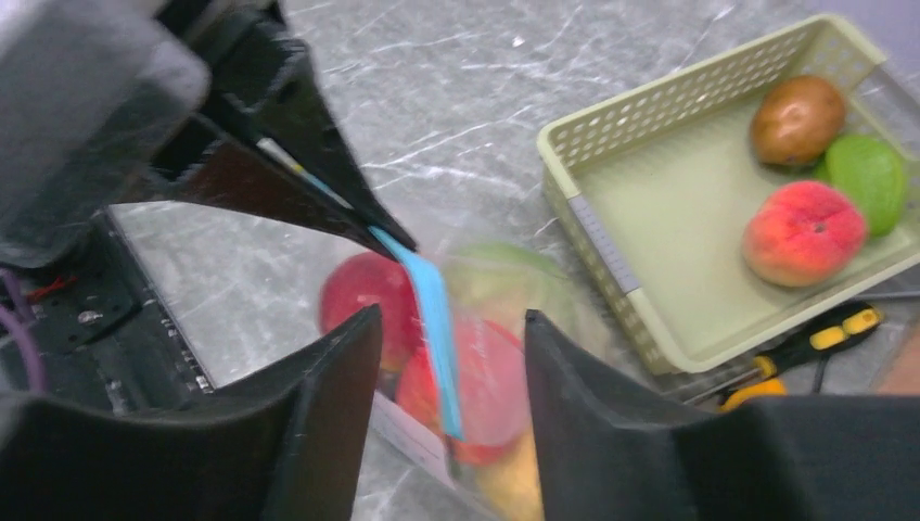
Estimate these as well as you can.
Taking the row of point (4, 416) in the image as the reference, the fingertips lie above it.
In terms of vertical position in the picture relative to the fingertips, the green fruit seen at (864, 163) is further up.
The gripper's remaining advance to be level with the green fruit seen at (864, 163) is 0.223 meters.
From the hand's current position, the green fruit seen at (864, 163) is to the right.
